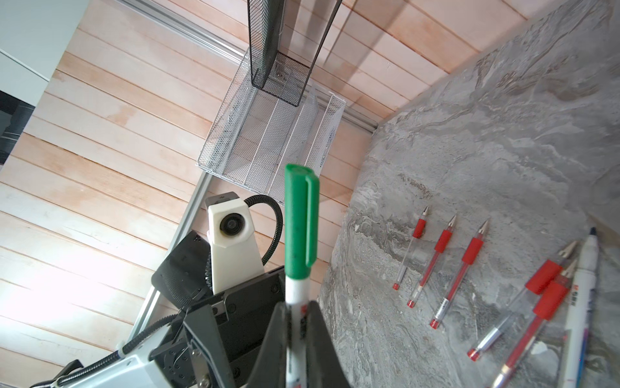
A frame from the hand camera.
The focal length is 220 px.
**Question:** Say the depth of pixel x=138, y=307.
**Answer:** 613 millimetres

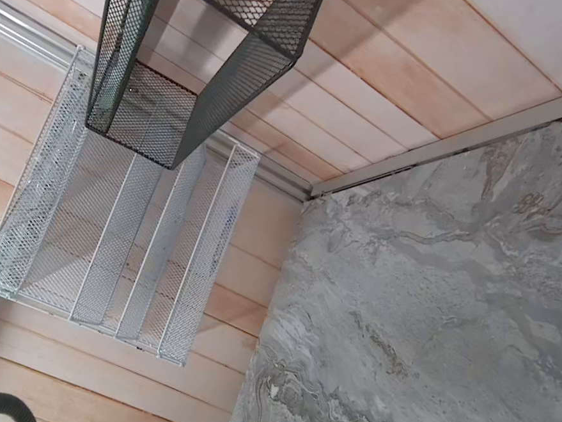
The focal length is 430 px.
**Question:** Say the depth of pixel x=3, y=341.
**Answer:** 575 millimetres

